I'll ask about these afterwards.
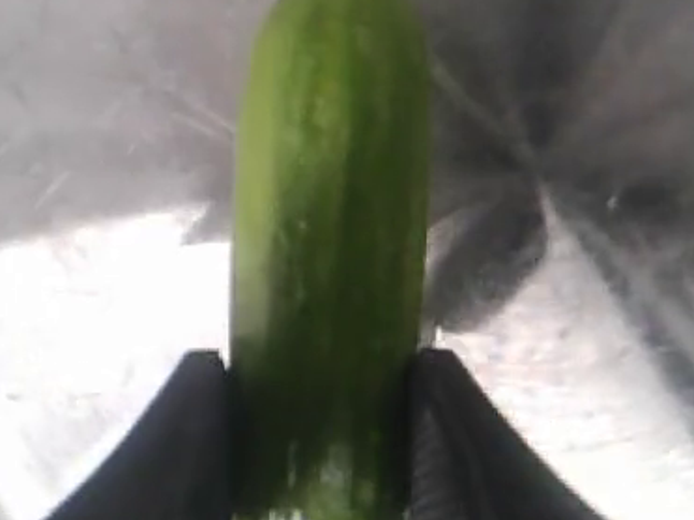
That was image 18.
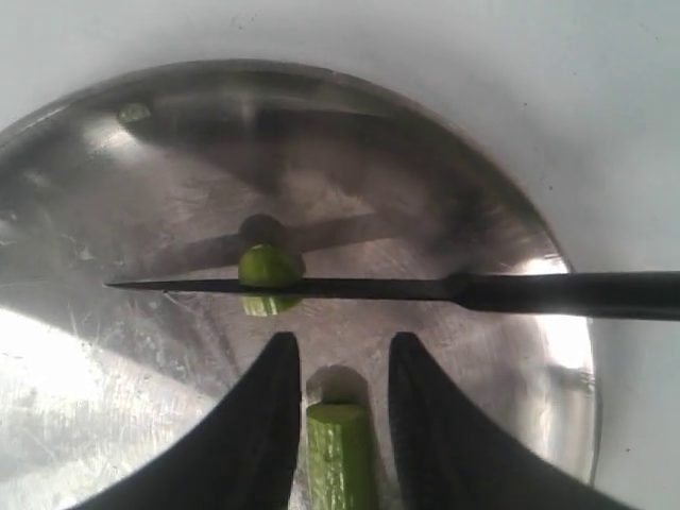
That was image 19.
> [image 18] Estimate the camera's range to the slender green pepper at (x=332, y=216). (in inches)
4.1
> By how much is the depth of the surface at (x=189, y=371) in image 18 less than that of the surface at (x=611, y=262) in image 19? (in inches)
4.5
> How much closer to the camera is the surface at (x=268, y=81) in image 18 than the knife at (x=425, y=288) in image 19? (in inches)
3.4
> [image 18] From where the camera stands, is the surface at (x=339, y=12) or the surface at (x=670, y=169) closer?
surface at (x=339, y=12)
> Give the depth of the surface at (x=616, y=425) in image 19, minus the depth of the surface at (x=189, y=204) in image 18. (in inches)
2.8
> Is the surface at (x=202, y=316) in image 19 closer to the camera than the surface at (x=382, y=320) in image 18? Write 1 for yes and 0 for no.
0
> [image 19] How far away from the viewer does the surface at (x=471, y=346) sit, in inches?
8.0
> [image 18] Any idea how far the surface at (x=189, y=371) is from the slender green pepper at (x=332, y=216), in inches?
1.0
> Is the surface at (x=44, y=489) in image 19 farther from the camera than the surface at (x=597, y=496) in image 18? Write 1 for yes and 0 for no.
1
